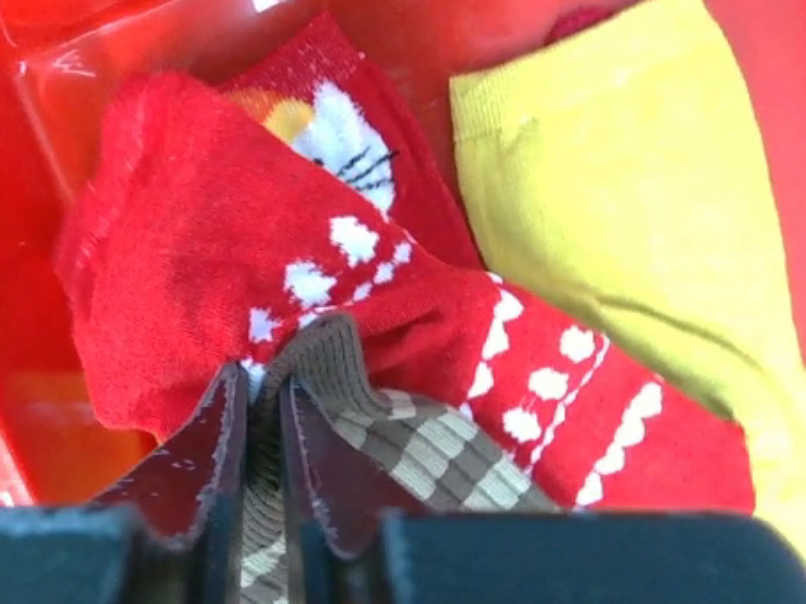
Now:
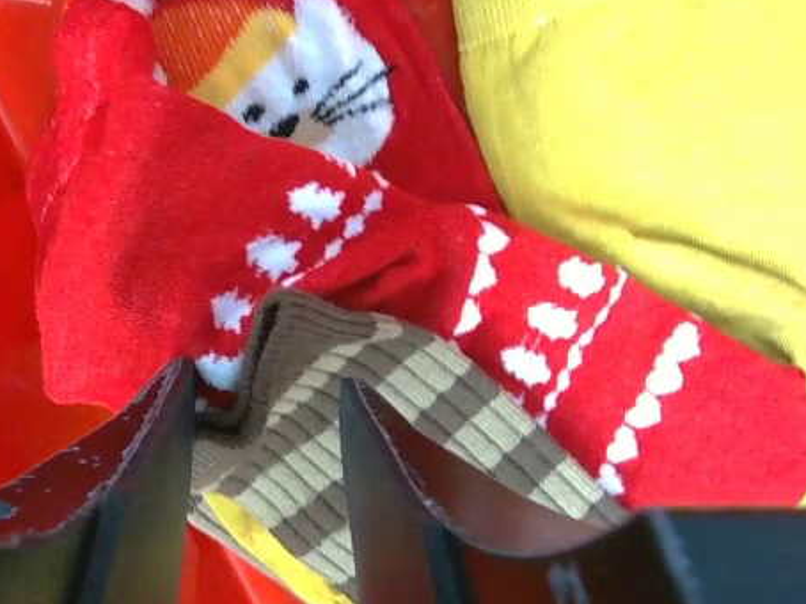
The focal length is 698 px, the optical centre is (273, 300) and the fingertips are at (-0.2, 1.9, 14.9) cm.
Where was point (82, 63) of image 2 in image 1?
[130, 125]
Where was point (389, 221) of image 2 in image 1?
[417, 275]
